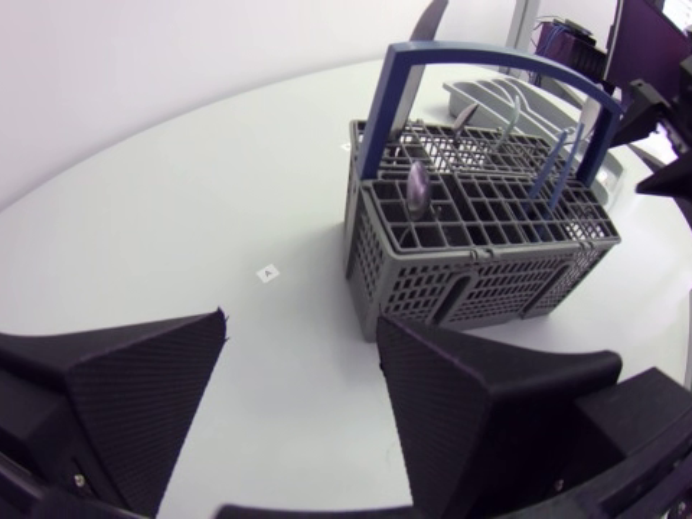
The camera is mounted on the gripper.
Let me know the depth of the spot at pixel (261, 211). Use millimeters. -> 347 millimetres
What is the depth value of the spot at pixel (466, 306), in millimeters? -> 238 millimetres
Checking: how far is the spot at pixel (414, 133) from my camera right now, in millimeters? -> 251 millimetres
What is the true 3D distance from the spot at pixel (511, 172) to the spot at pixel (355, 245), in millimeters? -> 146 millimetres
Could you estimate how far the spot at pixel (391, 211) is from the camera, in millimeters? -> 204 millimetres
